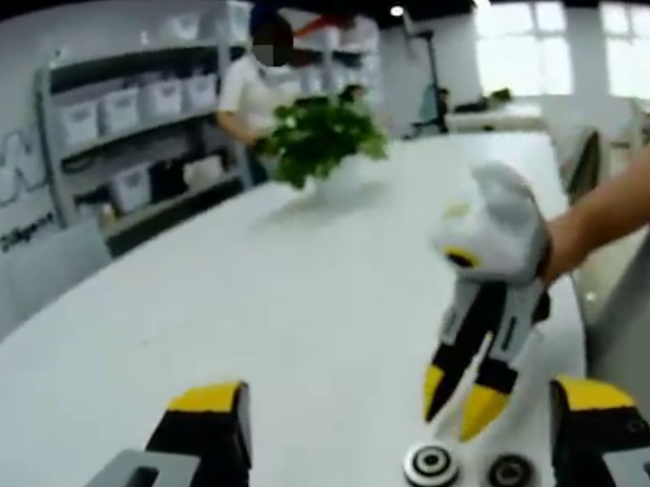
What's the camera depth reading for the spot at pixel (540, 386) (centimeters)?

24.1 cm

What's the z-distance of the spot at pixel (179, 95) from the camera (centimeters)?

198.2 cm

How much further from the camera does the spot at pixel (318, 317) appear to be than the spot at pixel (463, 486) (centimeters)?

26.6 cm

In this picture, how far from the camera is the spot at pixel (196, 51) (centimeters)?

210.2 cm

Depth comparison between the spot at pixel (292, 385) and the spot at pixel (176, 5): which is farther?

the spot at pixel (176, 5)

